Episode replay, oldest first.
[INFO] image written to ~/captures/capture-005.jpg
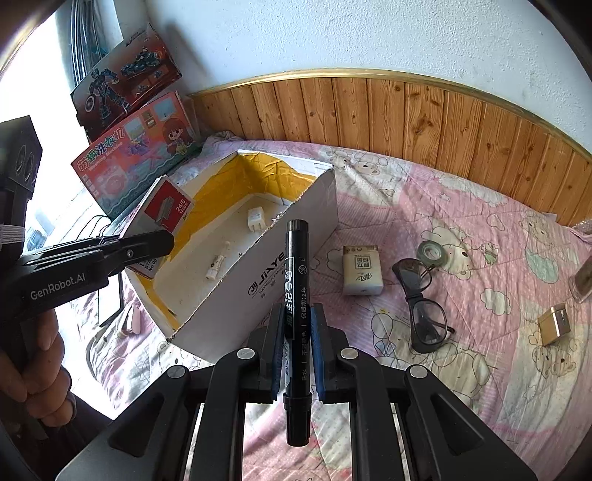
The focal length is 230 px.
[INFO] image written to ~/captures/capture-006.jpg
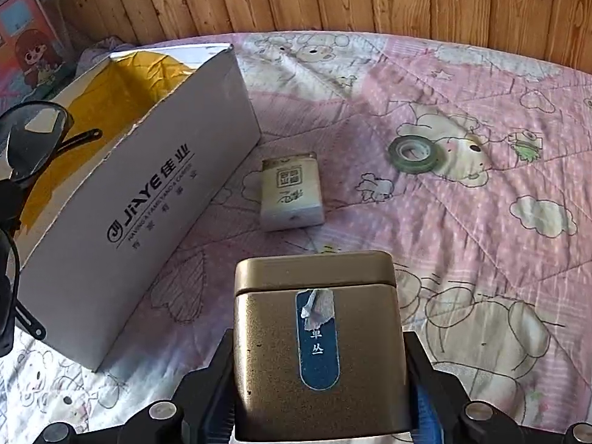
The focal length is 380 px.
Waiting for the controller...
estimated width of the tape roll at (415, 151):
2.2 inches
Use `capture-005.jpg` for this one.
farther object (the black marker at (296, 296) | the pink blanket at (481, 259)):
the pink blanket
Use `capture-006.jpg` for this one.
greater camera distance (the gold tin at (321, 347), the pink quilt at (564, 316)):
the pink quilt
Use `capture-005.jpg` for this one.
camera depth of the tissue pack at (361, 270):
11.9 inches
